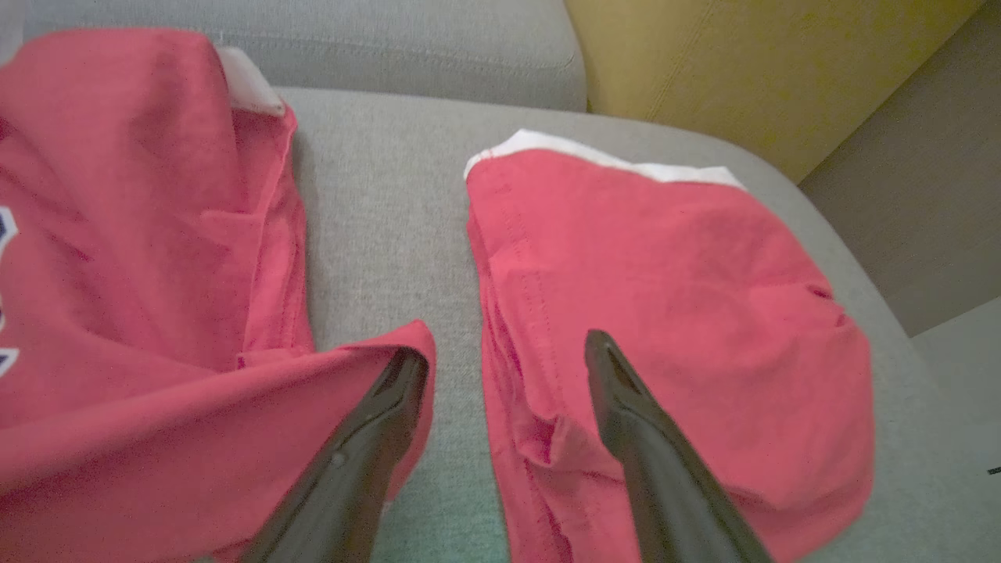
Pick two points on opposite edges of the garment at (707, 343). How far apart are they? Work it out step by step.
Physical size ≈ 15.9 cm
Edges: (483, 351), (865, 339)
Size in pixels = √((865 − 483)² + (351 − 339)²) = 382 px
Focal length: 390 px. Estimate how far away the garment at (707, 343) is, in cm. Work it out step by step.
Depth = focal length × physical size / size in pixels = 390 × 15.9 / 382 = 16.2 cm
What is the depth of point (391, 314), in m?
0.159
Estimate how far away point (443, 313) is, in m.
0.164
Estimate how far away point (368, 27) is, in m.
0.346
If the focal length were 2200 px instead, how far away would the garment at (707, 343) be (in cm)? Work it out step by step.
Depth = focal length × physical size / size in pixels = 2200 × 15.9 / 382 = 91.6 cm
